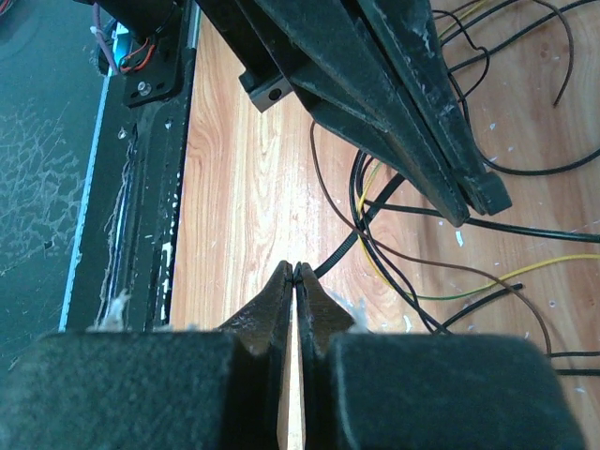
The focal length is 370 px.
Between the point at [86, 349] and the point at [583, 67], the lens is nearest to the point at [86, 349].
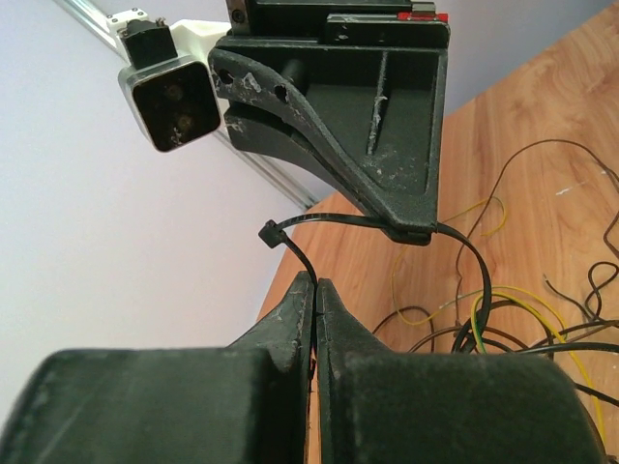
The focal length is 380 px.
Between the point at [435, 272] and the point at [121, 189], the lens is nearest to the point at [435, 272].
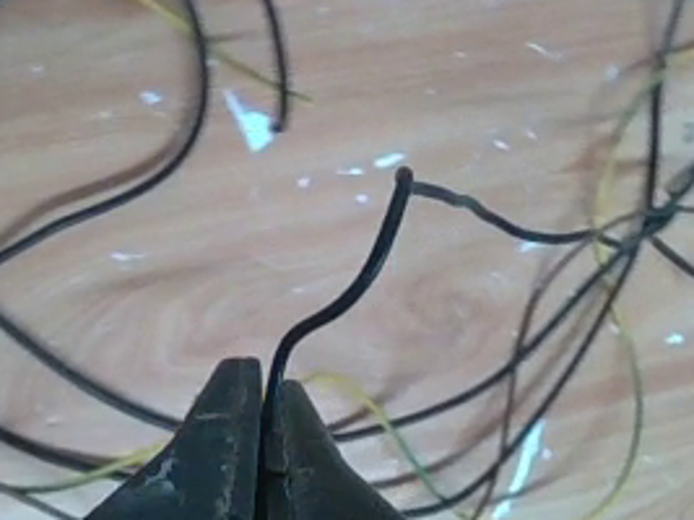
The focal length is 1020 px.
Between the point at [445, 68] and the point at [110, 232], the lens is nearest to the point at [110, 232].
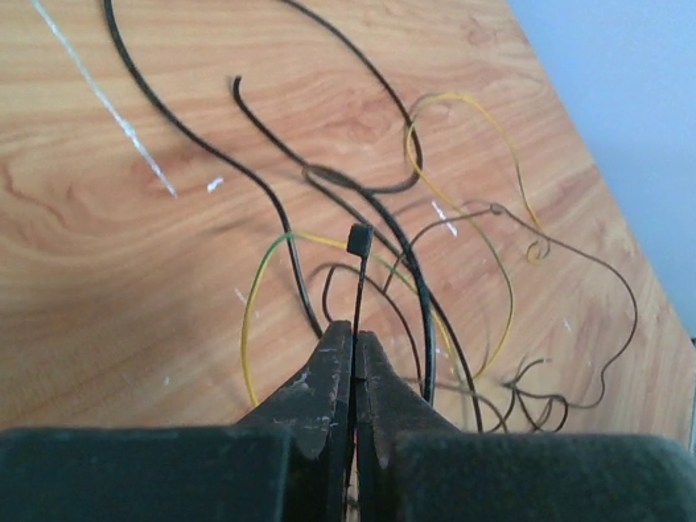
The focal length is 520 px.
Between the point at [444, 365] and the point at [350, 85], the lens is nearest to the point at [444, 365].
